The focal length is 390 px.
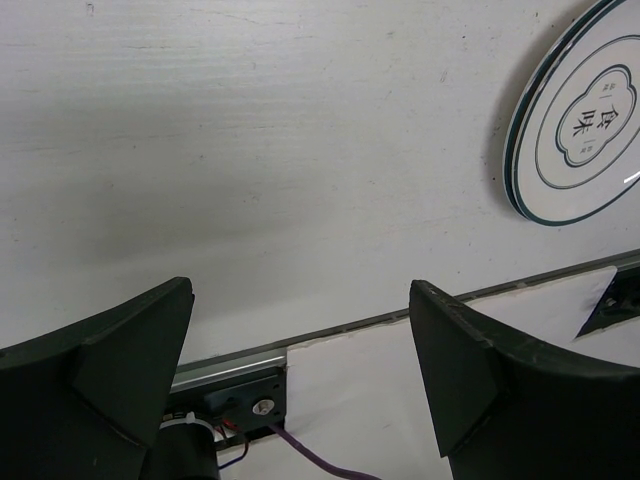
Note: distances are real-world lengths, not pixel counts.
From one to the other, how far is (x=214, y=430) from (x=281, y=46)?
1.017 ft

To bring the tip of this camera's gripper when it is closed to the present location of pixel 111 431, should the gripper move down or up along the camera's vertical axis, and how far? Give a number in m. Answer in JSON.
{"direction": "down", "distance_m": 0.028}

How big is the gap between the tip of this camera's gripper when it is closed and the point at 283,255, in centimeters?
13.0

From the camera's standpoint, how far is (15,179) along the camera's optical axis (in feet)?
0.632

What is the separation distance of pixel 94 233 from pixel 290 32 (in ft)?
0.506

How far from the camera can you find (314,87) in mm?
222

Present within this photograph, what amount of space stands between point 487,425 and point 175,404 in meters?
0.286

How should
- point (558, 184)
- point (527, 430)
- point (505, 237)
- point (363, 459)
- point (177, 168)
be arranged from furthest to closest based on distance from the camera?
1. point (363, 459)
2. point (505, 237)
3. point (558, 184)
4. point (177, 168)
5. point (527, 430)

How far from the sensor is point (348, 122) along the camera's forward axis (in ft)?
0.792

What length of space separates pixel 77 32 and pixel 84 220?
9.5 cm

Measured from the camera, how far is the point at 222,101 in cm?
20.8

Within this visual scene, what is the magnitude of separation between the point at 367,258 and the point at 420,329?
17.7 cm

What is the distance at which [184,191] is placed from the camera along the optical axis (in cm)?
22.7

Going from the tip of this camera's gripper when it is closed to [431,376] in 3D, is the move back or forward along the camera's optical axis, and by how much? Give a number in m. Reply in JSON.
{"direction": "back", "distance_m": 0.029}

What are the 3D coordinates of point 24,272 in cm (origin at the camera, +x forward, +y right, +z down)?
(21.9, -16.2, 1.6)

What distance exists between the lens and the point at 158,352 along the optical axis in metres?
0.120

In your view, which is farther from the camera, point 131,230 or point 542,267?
point 542,267

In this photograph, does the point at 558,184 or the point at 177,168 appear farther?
the point at 558,184

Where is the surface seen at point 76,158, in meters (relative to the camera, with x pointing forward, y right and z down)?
(0.198, -0.120, -0.043)

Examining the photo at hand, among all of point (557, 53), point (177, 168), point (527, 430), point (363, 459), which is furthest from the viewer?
point (363, 459)

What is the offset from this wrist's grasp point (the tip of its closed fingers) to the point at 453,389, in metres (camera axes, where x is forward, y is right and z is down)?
(-0.048, 0.042, 0.021)

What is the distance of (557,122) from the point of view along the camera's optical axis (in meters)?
0.297

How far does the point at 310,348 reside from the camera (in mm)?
337

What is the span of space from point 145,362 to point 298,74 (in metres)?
0.169

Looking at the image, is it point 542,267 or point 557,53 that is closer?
point 557,53

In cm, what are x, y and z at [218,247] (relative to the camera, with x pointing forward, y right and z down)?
(25.6, -6.1, 0.2)

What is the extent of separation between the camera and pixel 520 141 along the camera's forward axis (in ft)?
0.900
